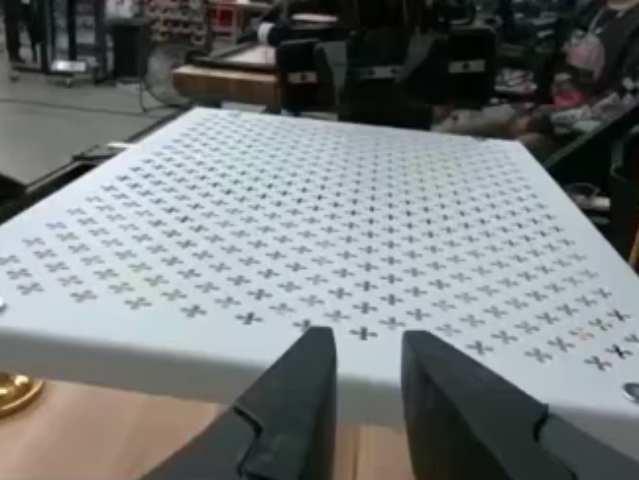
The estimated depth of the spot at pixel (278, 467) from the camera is six centimetres.
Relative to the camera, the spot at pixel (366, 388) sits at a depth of fifteen centimetres.
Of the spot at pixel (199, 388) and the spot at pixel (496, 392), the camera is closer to the spot at pixel (496, 392).
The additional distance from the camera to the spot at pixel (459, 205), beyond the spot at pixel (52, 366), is thirteen centimetres.
